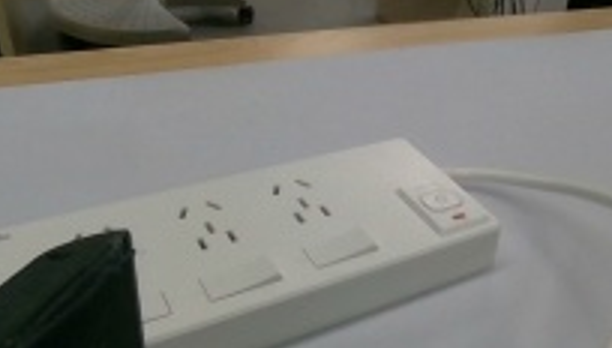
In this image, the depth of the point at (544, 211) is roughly 0.340 metres.
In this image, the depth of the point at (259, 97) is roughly 0.436 metres.
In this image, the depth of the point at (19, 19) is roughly 1.470 metres.
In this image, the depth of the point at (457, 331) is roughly 0.265 metres.
